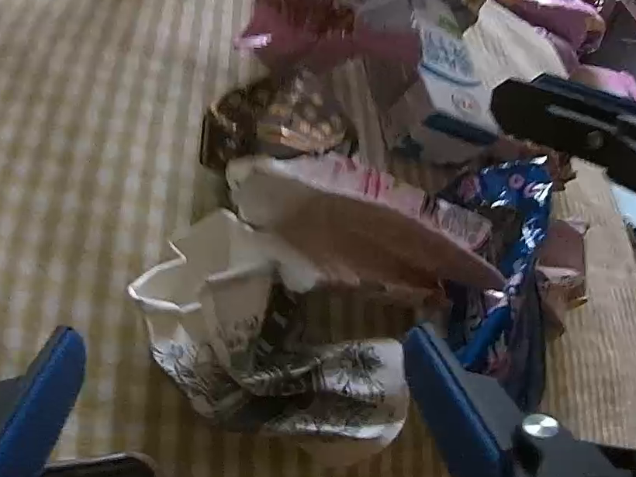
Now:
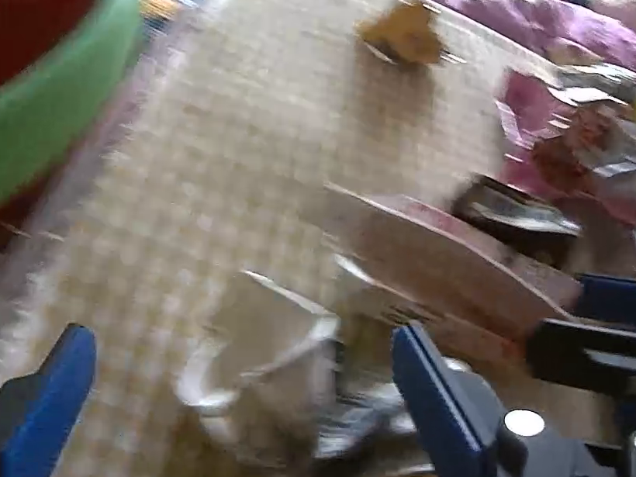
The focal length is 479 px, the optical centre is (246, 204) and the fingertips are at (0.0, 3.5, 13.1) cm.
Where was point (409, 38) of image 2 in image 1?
out of view
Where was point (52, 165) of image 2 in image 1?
out of view
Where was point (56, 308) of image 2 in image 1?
out of view
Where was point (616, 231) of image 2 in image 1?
[395, 75]
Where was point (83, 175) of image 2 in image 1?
out of view
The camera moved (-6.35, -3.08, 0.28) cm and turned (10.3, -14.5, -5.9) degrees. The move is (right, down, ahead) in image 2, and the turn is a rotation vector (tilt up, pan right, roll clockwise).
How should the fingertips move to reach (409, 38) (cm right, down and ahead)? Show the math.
Match in image 1: out of view, so can't triangulate
Depth ≈ 26.0 cm
Right of the camera ≈ 9.6 cm
Down from the camera ≈ -9.8 cm
Offset = (right, down, depth) - fingertips = (9.6, -9.8, 26.0) - (0.0, 3.5, 13.1) = (9.6, -13.3, 12.9) cm
Would closing now pinch that exact spot? no
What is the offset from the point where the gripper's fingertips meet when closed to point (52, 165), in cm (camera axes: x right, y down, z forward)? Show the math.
Match in image 1: out of view, so can't triangulate
Depth ≈ 15.7 cm
Right of the camera ≈ -6.8 cm
Down from the camera ≈ -1.4 cm
Offset = (right, down, depth) - fingertips = (-6.8, -1.4, 15.7) - (0.0, 3.5, 13.1) = (-6.8, -4.9, 2.6) cm
Would closing now pinch that exact spot? no
